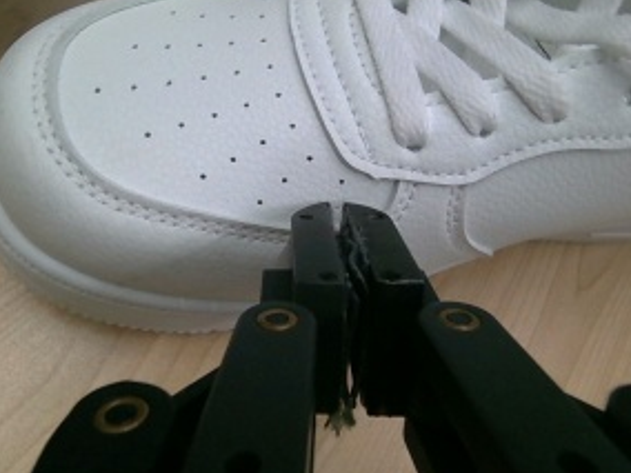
Operator: Depth check: is the surface at 467,407 in front of the surface at 523,92 from the camera's point of view? (Y/N)
Robot: Y
Operator: Is the surface at 56,34 further back in the scene than the surface at 363,367? (Y/N)
Robot: Y
Operator: please estimate depth for the surface at 201,180
Report lengths in cm. Number only.
Robot: 10.1
Operator: how far away is the surface at 603,76 from the camera in this shot
Report lengths in cm. Number only.
Robot: 13.8
Operator: How far apart are the surface at 56,34 and the surface at 523,92 in real space, point to point, in cm? Number only.
Robot: 11.8
Operator: Tell me the distance from the viewpoint to the surface at 332,109. Report lengths in cm. Number only.
Robot: 11.0
